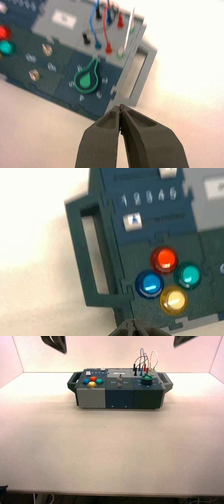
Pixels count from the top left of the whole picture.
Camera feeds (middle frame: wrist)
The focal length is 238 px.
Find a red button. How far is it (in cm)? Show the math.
Pixel: (164, 258)
Edge pixels: (150, 260), (178, 260)
Size in the image = 178 - 150 = 28 px
Real size ≈ 3.2 cm
Distance = focal length · real size / size in the image = 238 · 3.2 / 28 = 27.2 cm
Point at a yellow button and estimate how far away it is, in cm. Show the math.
Pixel: (173, 300)
Edge pixels: (173, 286), (173, 315)
Size in the image = 315 - 286 = 29 px
Real size ≈ 3.3 cm
Distance = focal length · real size / size in the image = 238 · 3.3 / 29 = 27.1 cm
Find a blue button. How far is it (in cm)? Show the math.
Pixel: (149, 284)
Edge pixels: (142, 297), (155, 272)
Size in the image = √((155 - 142)² + (297 - 272)²) = 28 px
Real size ≈ 3.1 cm
Distance = focal length · real size / size in the image = 238 · 3.1 / 28 = 26.4 cm
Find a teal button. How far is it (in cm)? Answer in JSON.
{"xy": [188, 275], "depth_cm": 26.9}
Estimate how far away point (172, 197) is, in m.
0.284
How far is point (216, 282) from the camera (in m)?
0.285
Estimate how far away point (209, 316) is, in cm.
28.0
